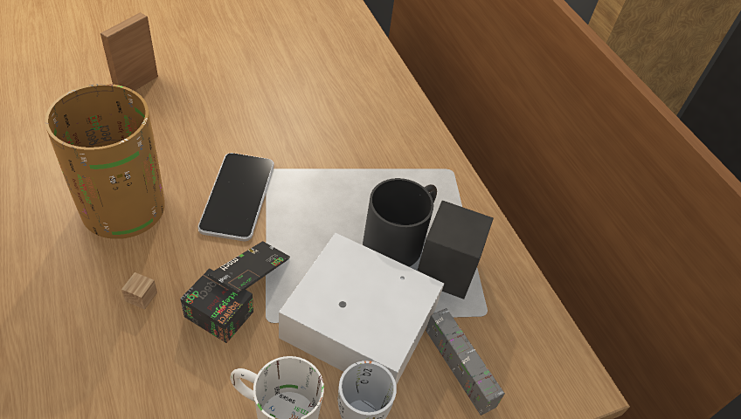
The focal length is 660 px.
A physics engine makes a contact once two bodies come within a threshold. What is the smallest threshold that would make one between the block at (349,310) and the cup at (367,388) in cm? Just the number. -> 0.9
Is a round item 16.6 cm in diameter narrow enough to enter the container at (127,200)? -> no
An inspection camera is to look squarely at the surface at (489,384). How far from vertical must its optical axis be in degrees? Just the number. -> 0
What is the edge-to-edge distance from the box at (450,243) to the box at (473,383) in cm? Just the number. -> 4.7
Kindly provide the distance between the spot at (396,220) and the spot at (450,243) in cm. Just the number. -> 14.0
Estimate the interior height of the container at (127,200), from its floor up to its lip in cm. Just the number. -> 16.0
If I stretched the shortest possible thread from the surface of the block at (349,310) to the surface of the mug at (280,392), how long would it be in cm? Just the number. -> 4.5
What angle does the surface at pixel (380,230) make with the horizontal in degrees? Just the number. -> 90
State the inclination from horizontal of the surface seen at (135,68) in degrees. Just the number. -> 90
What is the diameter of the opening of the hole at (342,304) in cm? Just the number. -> 0.9
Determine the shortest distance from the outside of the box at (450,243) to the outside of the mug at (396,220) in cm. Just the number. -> 0.5
